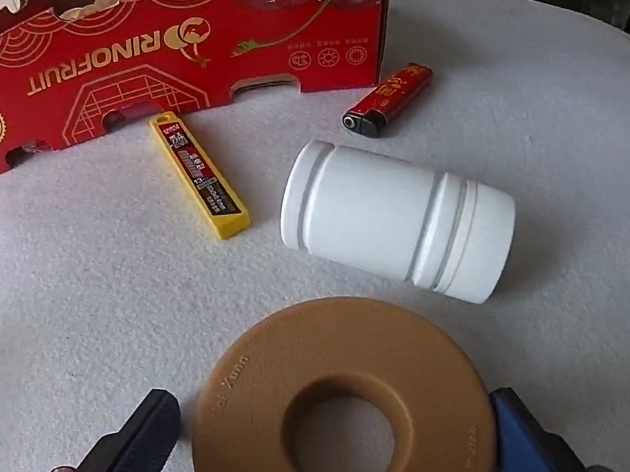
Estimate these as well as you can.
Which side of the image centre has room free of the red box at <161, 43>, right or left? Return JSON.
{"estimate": "right"}
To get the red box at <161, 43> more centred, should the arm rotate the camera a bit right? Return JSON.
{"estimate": "no"}
